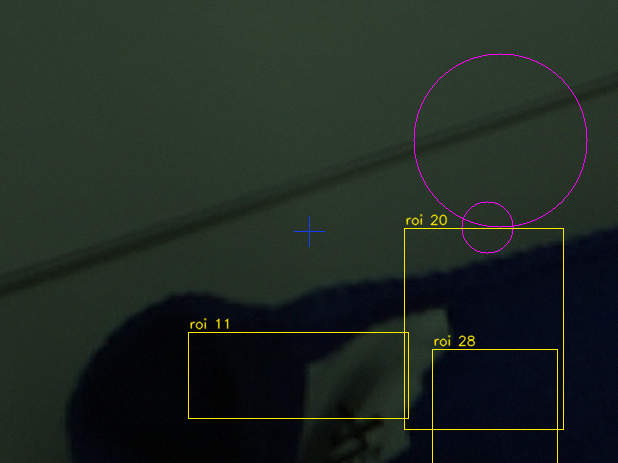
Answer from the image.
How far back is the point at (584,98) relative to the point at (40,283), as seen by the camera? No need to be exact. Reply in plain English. Something like 4 cm.
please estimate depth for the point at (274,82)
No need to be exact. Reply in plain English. Close to 24 cm.
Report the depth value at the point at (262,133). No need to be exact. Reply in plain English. The point at (262,133) sits about 23 cm away.
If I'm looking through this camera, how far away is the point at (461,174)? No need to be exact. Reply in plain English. Roughly 24 cm.
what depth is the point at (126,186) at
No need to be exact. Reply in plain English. Estimated at 22 cm.
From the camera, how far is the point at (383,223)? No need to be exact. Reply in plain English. Depth: 23 cm.
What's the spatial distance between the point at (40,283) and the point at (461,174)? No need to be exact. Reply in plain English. It comes to 9 cm.
